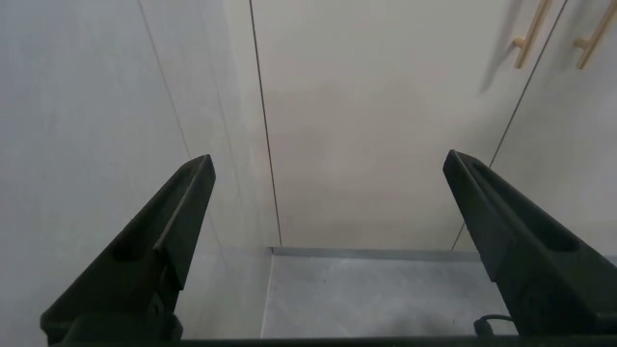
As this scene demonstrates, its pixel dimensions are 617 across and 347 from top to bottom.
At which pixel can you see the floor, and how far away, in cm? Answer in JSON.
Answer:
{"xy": [366, 299], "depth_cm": 76.0}

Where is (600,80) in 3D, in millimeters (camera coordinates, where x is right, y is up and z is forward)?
(434, 142, 454)

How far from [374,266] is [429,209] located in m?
0.25

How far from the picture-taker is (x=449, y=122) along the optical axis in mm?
506

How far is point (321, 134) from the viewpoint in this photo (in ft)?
1.70

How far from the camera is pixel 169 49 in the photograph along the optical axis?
241 mm

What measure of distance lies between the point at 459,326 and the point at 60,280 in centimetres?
78.3

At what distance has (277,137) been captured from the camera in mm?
520

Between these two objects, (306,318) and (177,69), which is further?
(306,318)

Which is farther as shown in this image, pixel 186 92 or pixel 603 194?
pixel 603 194

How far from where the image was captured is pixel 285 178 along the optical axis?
1.903 feet

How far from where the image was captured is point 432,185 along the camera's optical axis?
23.43 inches

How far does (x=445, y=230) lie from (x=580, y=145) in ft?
0.94

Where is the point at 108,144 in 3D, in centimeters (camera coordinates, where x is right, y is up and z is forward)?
(-11.5, 1.9, 17.9)

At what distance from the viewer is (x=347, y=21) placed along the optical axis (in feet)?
1.32

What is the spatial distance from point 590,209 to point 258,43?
0.71 metres

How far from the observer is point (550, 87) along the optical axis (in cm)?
46.4

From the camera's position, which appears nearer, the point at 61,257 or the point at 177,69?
the point at 61,257
